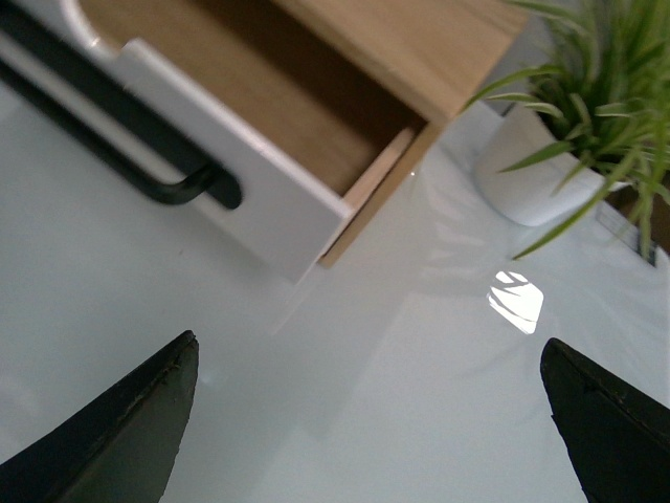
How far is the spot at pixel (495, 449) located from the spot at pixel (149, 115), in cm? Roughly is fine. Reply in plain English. About 41 cm apart.
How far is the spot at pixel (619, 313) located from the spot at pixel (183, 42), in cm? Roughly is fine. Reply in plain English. About 66 cm apart.
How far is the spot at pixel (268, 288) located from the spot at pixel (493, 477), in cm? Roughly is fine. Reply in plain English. About 28 cm apart.
